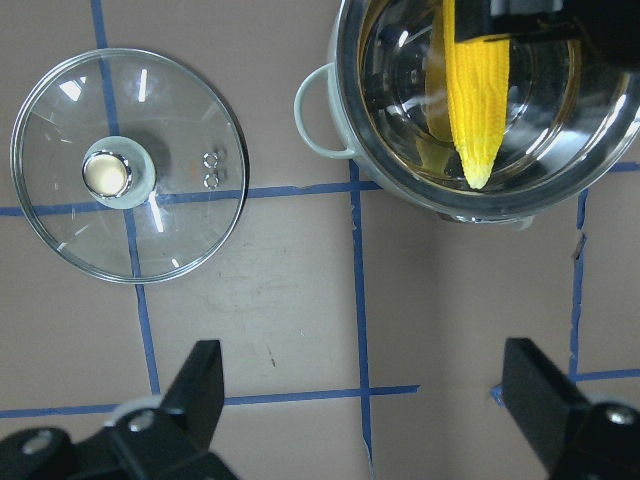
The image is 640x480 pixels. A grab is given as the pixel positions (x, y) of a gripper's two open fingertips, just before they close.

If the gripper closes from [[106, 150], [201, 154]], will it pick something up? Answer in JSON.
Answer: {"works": false, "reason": "finger_hits_object"}

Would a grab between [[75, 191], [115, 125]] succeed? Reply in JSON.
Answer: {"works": false, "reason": "slips"}

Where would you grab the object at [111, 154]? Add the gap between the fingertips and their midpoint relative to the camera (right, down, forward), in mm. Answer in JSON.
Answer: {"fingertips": [[77, 172], [166, 174]], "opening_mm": 84, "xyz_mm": [-196, -61, 443]}

